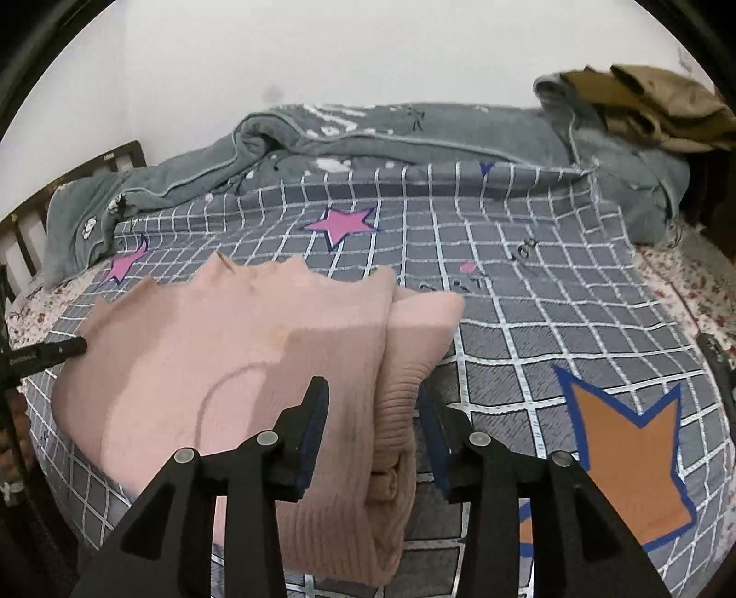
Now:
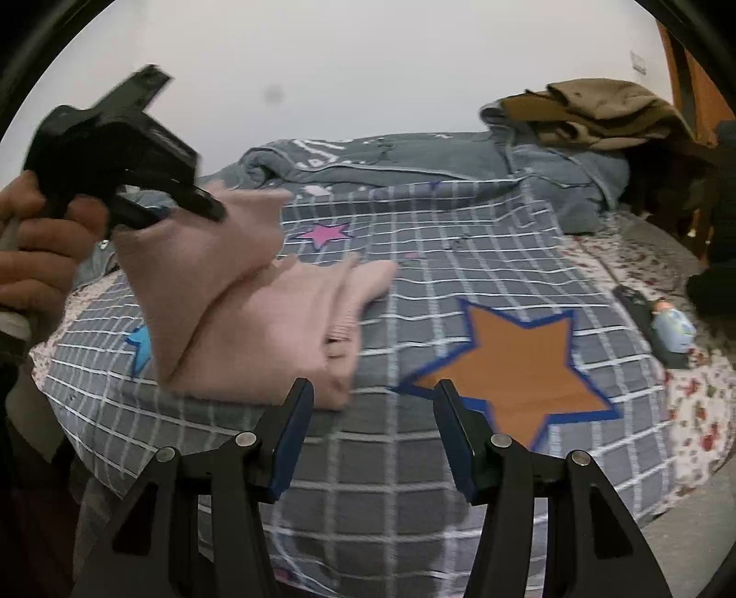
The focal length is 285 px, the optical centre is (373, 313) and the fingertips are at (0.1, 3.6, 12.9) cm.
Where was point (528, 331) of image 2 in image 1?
[642, 432]
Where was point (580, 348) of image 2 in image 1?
[684, 445]
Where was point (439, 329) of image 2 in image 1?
[539, 436]
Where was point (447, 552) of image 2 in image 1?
out of view
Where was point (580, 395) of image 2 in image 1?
[673, 512]
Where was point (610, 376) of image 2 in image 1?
[701, 477]
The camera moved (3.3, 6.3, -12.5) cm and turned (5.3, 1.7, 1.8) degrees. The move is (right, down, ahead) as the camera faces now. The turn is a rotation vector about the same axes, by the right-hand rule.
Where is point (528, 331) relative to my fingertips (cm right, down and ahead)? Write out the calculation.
In image 1: (642, 432)
Lens distortion: too large to triangulate
Depth by eye ≈ 23.0 cm
Right of the camera ≈ 14.0 cm
Down from the camera ≈ 1.7 cm
From the fingertips = (right, down, depth) - fingertips = (14.0, 1.7, 23.0) - (0.1, 3.6, 12.9) = (13.9, -1.9, 10.1) cm
Between the fingers? no
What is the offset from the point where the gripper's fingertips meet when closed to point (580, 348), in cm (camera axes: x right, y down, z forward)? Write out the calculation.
In image 1: (684, 445)
Lens distortion: too large to triangulate
Depth by eye ≈ 20.8 cm
Right of the camera ≈ 18.9 cm
Down from the camera ≈ 3.2 cm
From the fingertips = (right, down, depth) - fingertips = (18.9, 3.2, 20.8) - (0.1, 3.6, 12.9) = (18.8, -0.4, 7.9) cm
Between the fingers? no
